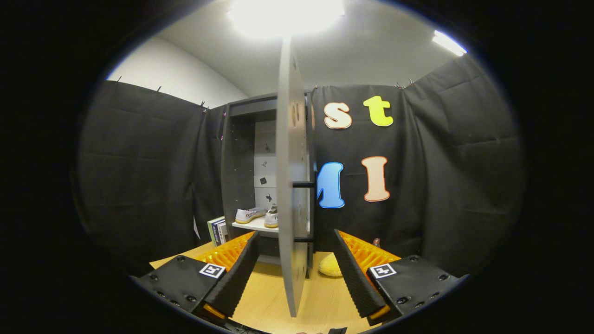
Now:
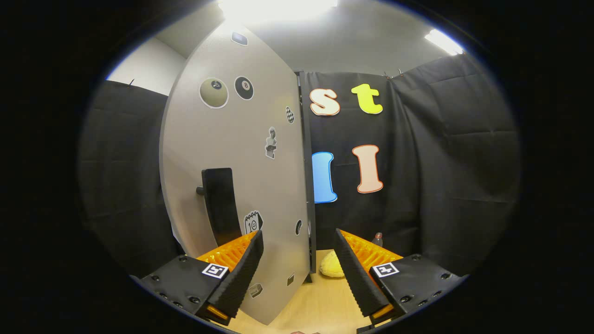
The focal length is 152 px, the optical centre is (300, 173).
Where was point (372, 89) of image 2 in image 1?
[383, 101]
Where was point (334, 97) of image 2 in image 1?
[346, 111]
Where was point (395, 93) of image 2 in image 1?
[406, 104]
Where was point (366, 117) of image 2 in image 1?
[377, 129]
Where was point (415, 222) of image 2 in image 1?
[419, 232]
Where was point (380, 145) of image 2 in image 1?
[389, 157]
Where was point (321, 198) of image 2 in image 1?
[329, 203]
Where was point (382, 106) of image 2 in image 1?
[393, 118]
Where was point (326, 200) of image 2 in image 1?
[333, 205]
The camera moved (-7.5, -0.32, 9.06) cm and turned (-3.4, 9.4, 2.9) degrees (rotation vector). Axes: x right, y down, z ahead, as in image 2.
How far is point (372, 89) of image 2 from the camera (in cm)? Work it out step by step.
Match in image 1: (383, 101)
Lens distortion: too large to triangulate
Depth: about 80.9 cm
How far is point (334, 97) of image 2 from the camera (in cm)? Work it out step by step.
Match in image 1: (346, 111)
Lens distortion: too large to triangulate
Depth: about 82.4 cm
